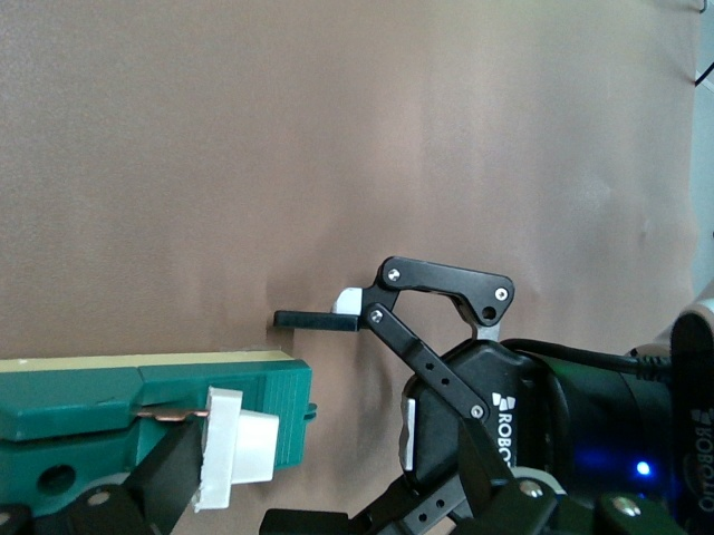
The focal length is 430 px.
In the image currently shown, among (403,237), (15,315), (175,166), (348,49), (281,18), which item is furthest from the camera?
(403,237)

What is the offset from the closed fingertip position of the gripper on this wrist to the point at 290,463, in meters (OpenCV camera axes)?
(-0.018, 0.021, 0.015)

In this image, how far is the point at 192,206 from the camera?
182 millimetres

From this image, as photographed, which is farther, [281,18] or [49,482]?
[281,18]

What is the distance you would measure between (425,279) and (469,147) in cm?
13.9

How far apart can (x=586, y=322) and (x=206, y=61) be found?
364 mm

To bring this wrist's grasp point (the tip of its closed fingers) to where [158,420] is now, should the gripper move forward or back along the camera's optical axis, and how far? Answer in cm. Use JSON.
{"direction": "back", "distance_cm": 2.6}

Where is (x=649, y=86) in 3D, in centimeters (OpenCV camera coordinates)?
(30.0, -18.9, 44.2)

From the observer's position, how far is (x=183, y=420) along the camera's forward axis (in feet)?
0.465

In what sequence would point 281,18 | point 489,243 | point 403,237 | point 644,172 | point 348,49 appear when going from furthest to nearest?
point 644,172 → point 489,243 → point 403,237 → point 348,49 → point 281,18

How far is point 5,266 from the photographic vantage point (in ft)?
0.479

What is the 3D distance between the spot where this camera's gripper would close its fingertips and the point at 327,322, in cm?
4.2

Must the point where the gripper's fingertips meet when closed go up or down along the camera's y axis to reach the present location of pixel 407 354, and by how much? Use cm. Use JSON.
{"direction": "up", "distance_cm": 2.4}

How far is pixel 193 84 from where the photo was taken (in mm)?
179

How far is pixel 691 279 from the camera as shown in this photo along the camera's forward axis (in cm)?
53.6

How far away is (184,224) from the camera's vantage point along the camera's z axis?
0.180 metres

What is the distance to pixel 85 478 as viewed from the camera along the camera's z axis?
0.124m

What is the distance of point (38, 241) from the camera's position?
0.151 m

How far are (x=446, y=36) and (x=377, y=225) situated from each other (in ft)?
0.428

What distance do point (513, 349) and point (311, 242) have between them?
0.108 meters

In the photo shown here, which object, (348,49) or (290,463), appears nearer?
(290,463)

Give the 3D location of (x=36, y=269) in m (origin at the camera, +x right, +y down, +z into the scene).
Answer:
(-0.114, 0.000, 0.151)

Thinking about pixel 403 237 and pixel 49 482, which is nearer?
pixel 49 482

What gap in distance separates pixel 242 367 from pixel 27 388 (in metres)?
0.069

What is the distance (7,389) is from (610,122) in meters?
0.464

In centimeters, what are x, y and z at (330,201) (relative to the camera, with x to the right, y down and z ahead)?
(-1.5, -3.5, 22.2)

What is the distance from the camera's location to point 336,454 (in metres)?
0.232
